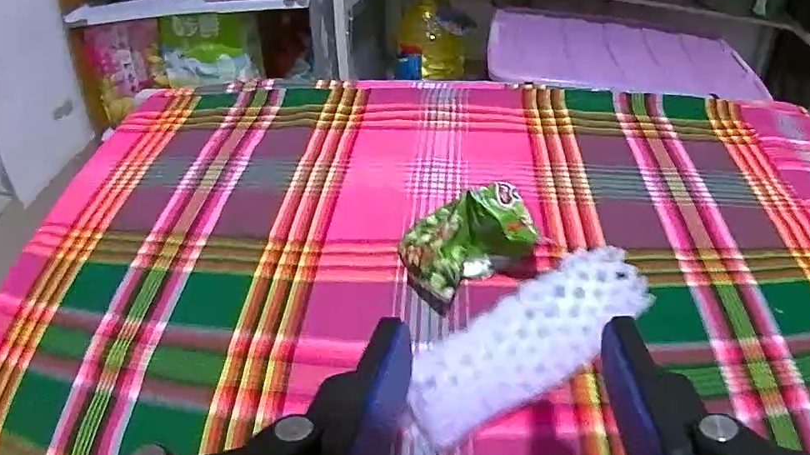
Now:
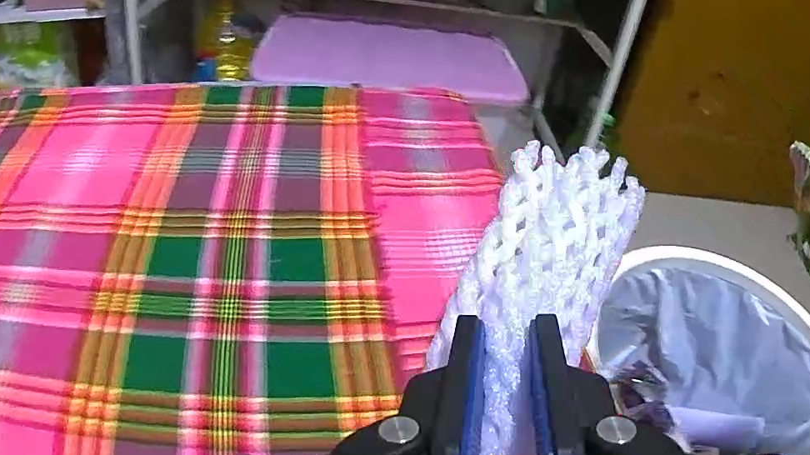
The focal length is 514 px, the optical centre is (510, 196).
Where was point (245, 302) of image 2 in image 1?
[773, 364]
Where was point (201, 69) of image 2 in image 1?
[402, 66]
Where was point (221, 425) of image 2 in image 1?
out of view
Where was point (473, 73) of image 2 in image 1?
[714, 77]
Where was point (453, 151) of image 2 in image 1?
out of view
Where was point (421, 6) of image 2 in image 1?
[646, 5]
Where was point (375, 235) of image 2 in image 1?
out of view
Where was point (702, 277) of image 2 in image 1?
out of view
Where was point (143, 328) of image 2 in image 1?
hidden
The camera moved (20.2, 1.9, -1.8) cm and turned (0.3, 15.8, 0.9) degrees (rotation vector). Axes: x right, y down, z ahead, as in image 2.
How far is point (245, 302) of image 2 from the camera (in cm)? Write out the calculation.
Same point in image 1: (773, 364)
Lens distortion: too large to triangulate
Depth by eye ~ 24.3 cm
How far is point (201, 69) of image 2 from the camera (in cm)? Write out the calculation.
Same point in image 1: (402, 66)
Lens distortion: too large to triangulate
Depth by eye ~ 111.0 cm
